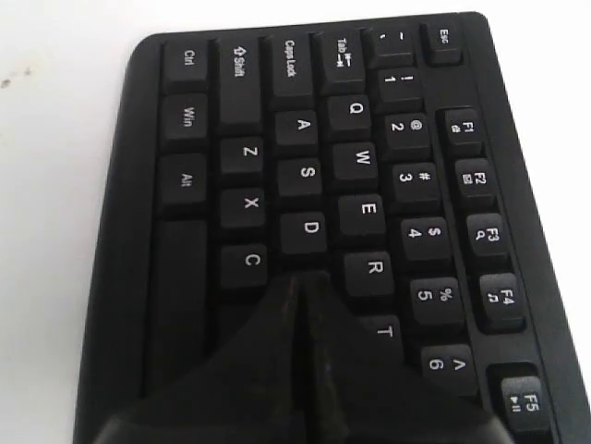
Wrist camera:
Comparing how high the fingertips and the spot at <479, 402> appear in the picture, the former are higher.
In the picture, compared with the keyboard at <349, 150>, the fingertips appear lower.
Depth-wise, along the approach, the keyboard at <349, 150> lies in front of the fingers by 5 cm.
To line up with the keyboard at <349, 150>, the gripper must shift right.
